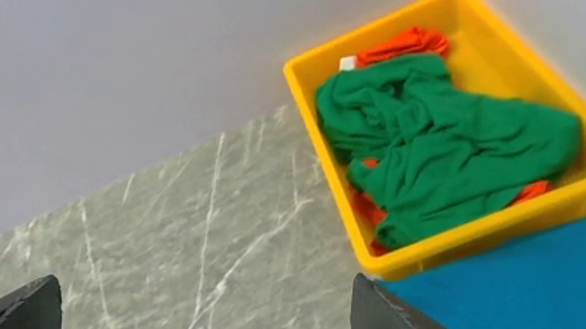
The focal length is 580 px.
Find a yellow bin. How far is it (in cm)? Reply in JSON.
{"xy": [491, 60], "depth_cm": 68.4}
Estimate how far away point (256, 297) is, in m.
0.64
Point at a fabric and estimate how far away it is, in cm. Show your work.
Pixel: (414, 40)
Edges: (364, 50), (447, 39)
Size in pixels = √((447 - 364)² + (50 - 39)²) = 84 px
Actual size ≈ 10.5 cm
Depth = focal length · actual size / size in pixels = 580 · 10.5 / 84 = 72.5 cm
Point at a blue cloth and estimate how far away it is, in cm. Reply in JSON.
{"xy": [579, 300], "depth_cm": 46.5}
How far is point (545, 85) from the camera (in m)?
0.57
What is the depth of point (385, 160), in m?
0.60
